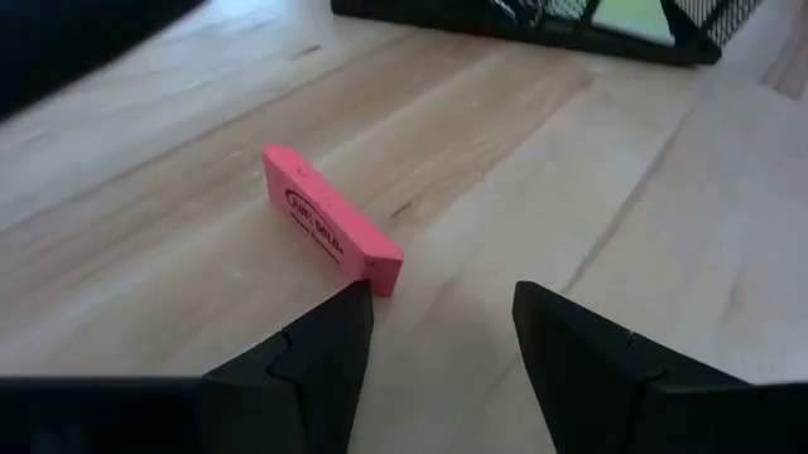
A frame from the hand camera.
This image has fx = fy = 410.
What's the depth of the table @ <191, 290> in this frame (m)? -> I'd estimate 0.087 m.
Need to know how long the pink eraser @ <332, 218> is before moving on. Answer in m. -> 0.044 m or so.
